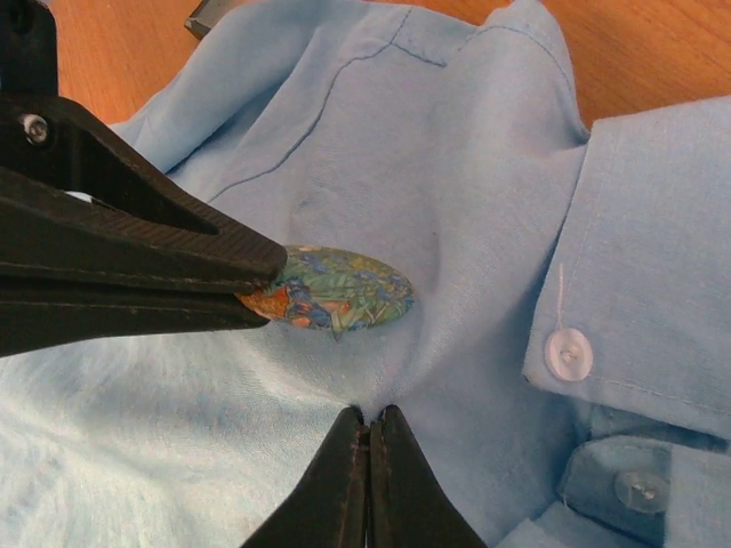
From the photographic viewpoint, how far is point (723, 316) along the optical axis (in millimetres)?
101

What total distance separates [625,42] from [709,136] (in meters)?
0.09

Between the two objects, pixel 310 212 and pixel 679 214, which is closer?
pixel 679 214

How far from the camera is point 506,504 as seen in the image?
107 millimetres

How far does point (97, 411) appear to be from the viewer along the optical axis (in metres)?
0.18

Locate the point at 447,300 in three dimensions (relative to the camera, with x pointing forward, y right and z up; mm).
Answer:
(109, 20, -7)

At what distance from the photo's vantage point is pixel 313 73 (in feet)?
0.69

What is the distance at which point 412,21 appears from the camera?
0.648ft

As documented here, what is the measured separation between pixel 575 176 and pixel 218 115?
0.17 metres

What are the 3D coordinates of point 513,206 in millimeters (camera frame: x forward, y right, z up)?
(115, 38, 17)

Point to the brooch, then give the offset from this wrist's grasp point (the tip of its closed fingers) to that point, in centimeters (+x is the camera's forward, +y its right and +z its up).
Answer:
[343, 289], offset (0.3, -0.6, 2.9)

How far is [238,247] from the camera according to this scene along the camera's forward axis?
0.303 ft

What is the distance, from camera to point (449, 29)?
18.9cm

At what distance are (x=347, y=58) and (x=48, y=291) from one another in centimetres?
17.0

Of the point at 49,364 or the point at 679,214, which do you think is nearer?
the point at 679,214

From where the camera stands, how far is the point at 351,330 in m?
0.10

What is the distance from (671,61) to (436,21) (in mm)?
93

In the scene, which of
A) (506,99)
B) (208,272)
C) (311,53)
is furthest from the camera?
(311,53)
